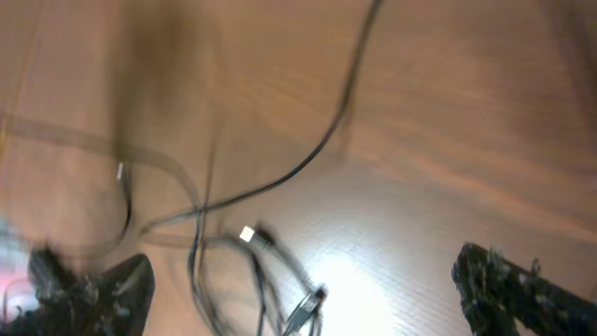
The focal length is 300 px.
depth of the surface at (284,228) - 32 centimeters
depth of the surface at (316,173) - 31 centimeters
camera proximity the surface at (236,16) vs the surface at (481,80) - the surface at (481,80)
closer to camera (the surface at (234,231) vs the surface at (365,205)) - the surface at (365,205)
the surface at (267,266) distance from viewpoint - 33 centimeters
the surface at (365,205) to the surface at (284,228) dist - 9 centimeters
